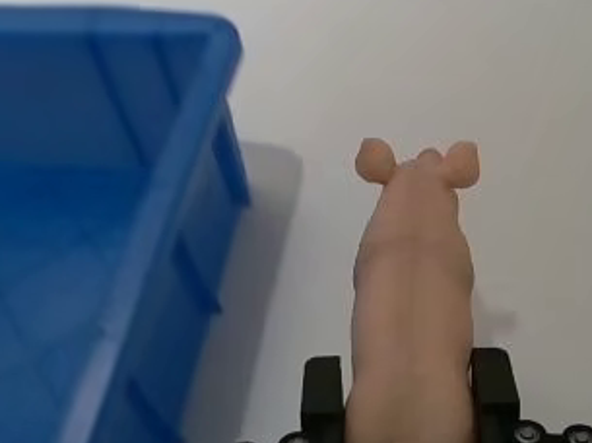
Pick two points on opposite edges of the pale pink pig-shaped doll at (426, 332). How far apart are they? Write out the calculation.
True span ~ 2.6 cm
Opposite edges: (351, 331), (471, 333)
Span in pixels = sqrt((471 - 351)**2 + (333 - 331)**2) = 120 px
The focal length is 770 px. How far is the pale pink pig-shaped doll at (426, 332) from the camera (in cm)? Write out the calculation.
Depth = focal length * true span / span in pixels = 770 * 2.6 / 120 = 16.7 cm
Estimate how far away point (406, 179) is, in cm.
18.8
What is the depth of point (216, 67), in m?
0.241
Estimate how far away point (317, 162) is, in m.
0.311
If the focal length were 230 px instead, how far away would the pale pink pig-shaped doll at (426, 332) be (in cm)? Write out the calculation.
Depth = focal length * true span / span in pixels = 230 * 2.6 / 120 = 5.0 cm
